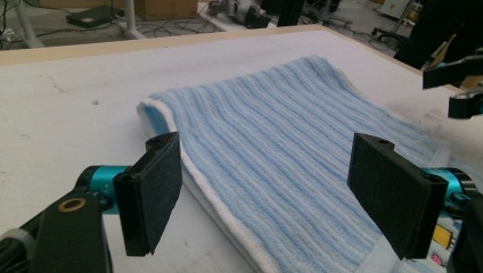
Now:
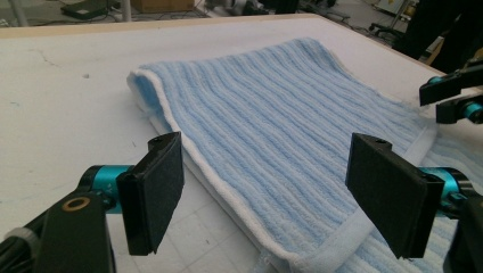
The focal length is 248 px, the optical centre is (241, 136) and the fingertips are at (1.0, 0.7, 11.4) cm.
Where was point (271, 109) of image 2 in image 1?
[282, 136]
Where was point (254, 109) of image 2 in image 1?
[265, 136]
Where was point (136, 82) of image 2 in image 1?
[146, 111]
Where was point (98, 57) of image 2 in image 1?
[107, 81]
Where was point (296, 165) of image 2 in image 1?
[309, 198]
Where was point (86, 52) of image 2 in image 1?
[94, 76]
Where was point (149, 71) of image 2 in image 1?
[160, 101]
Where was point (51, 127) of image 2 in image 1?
[61, 161]
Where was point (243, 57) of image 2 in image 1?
[251, 79]
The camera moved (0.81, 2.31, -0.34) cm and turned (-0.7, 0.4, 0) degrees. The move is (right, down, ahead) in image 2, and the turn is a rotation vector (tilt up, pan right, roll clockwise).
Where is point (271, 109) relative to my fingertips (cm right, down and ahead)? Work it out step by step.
Match in image 1: (282, 136)
Lens distortion: small
With the camera's turn undone = (282, 136) rotated by (0.7, -0.4, 0) degrees = (280, 133)
Parallax in y = 133 - 109 = 24 px
Pixels from centre = 133 - 136 = -3 px
Depth = (focal length × move down - pixels from centre × move ahead) / parallax = (248 × 2.31 - (-3) × (-0.34)) / 24 = (572.88 - 1.02) / 24 = 571.86 / 24 = 23.8 cm
Right of the camera = (x - centre x) × depth / focal length = (271 - 241) × 23.8 / 248 = 2.9 cm
Down from the camera = (y - centre y) × depth / focal length = (109 - 136) × 23.8 / 248 = -2.6 cm
From the fingertips = (right, down, depth) - fingertips = (2.9, -2.6, 23.8) - (1.0, 0.7, 11.4) = (1.9, -3.3, 12.4) cm
If I closed now, would that point be between the fingertips? no
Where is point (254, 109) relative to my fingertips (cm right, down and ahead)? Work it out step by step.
Match in image 1: (265, 136)
Lens distortion: small
With the camera's turn undone = (265, 136) rotated by (0.7, -0.4, 0) degrees = (263, 133)
Parallax in y = 133 - 109 = 24 px
Pixels from centre = 133 - 136 = -3 px
Depth = (focal length × move down - pixels from centre × move ahead) / parallax = (248 × 2.31 - (-3) × (-0.34)) / 24 = (572.88 - 1.02) / 24 = 571.86 / 24 = 23.8 cm
Right of the camera = (x - centre x) × depth / focal length = (254 - 241) × 23.8 / 248 = 1.2 cm
Down from the camera = (y - centre y) × depth / focal length = (109 - 136) × 23.8 / 248 = -2.6 cm
From the fingertips = (right, down, depth) - fingertips = (1.2, -2.6, 23.8) - (1.0, 0.7, 11.4) = (0.2, -3.3, 12.4) cm
If I closed now, would that point be between the fingertips? no
